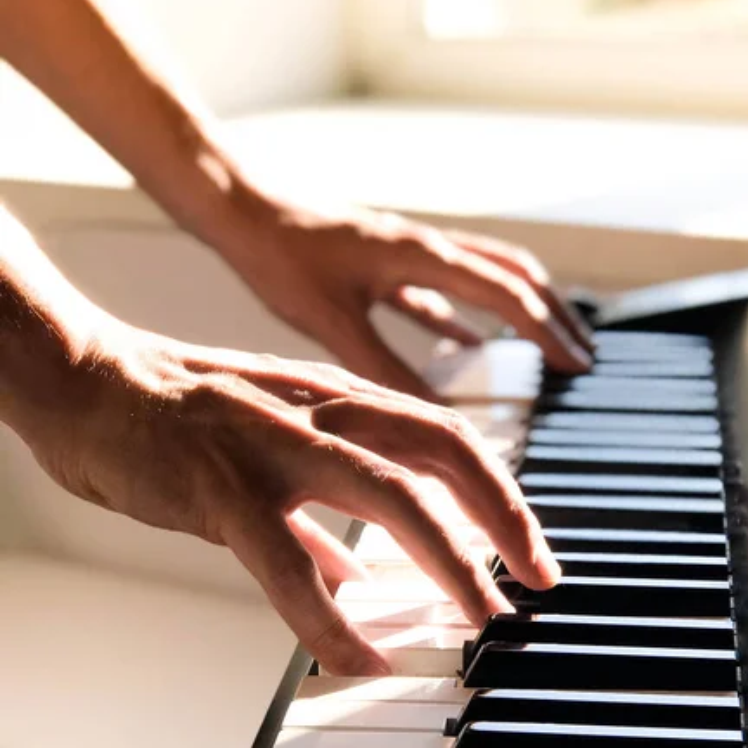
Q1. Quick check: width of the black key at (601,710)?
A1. ~0.009 m

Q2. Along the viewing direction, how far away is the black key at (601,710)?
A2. ~0.569 m

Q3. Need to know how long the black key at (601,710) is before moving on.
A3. ~0.081 m

